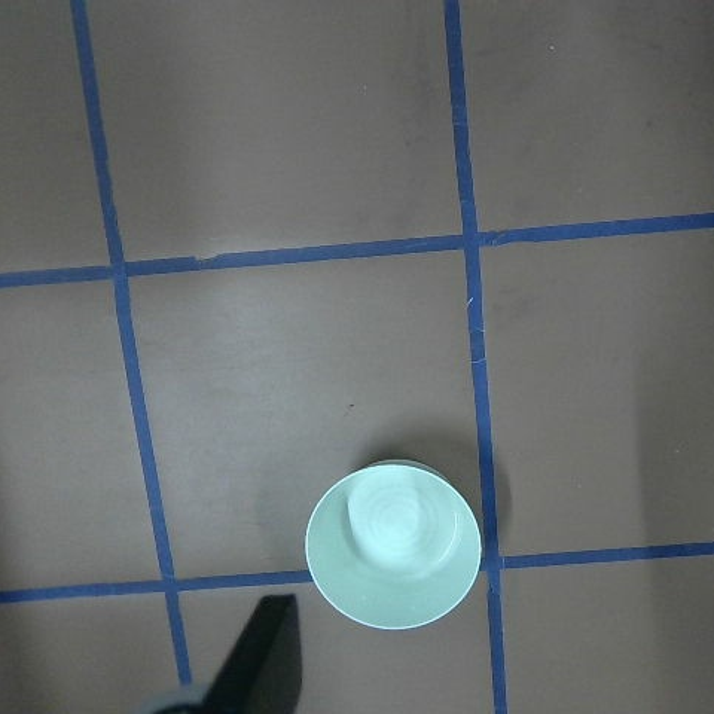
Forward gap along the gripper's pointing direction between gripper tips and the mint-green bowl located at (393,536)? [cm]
Approx. 33.6 cm
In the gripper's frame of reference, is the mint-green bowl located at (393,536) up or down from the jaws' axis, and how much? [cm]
10.7 cm down
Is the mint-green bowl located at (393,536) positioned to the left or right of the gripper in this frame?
Left
